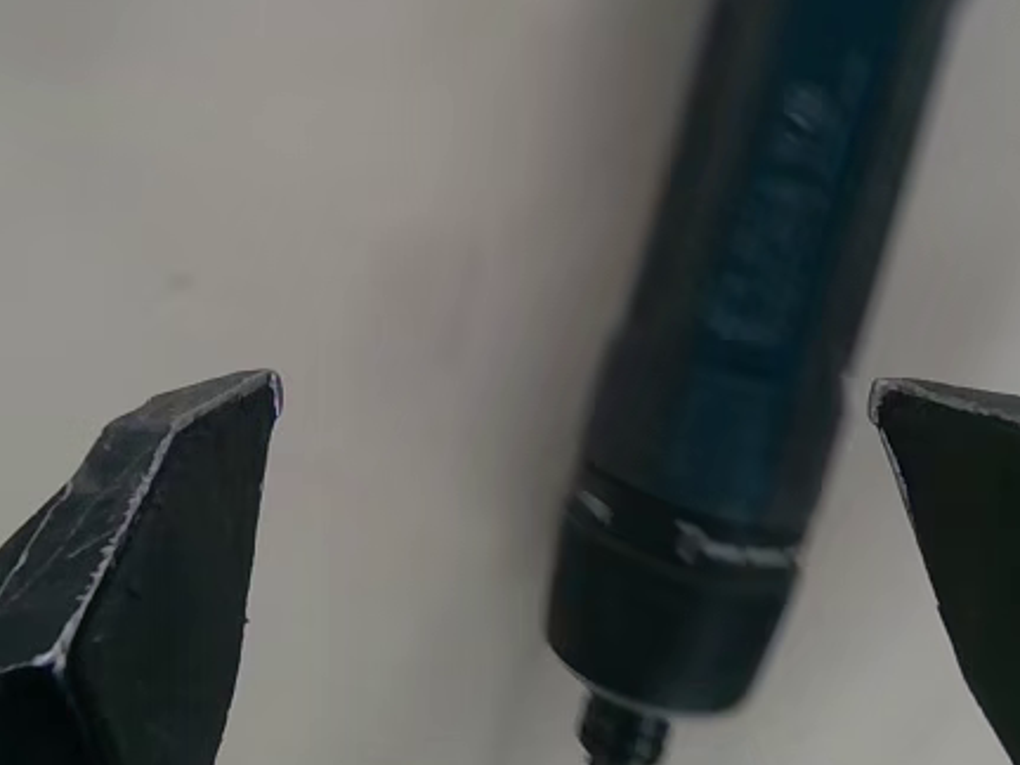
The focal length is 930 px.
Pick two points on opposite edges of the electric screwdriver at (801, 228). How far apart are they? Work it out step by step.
Real span: about 3.3 cm
Edge pixels: (665, 189), (884, 253)
Apparent span = sqrt((884 - 665)^2 + (253 - 189)^2) = 228 px
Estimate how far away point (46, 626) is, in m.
0.059
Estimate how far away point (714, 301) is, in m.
0.123
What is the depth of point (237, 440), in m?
0.089
